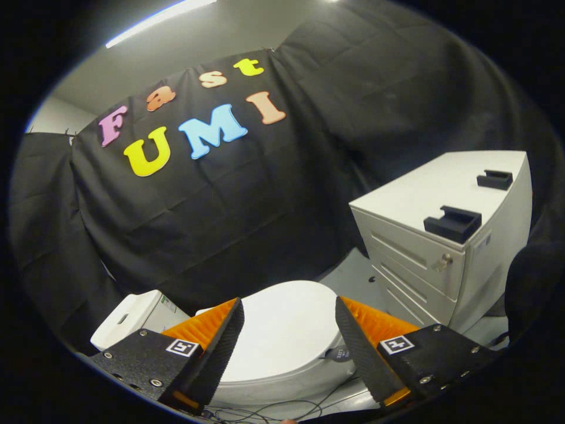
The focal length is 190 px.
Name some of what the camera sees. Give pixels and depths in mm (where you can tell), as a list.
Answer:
- pale grey metal drawer cabinet (439,236): 187 mm
- white cistern (130,321)
- white oval toilet lid (283,335): 314 mm

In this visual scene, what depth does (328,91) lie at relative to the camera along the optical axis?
948 mm

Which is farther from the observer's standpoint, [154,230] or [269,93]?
[269,93]

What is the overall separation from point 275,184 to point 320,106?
25.83 inches

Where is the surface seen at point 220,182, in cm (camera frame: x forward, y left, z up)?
(102.8, 34.4, 19.2)

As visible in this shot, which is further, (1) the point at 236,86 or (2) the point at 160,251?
(1) the point at 236,86

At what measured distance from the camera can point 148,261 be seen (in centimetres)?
89.7

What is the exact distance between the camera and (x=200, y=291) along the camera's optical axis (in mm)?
979

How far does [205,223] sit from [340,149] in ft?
3.151

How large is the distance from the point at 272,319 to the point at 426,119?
3.386 ft

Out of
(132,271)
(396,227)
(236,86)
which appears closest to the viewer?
(396,227)

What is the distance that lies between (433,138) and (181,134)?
4.452 ft

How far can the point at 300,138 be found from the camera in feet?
3.844

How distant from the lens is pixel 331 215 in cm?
123.8

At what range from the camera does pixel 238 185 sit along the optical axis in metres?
1.051

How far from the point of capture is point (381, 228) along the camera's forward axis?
37.2 cm

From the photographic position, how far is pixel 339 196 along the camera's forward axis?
1.250 m

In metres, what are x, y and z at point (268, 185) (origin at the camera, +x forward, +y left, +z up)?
(1.103, 0.081, 0.178)
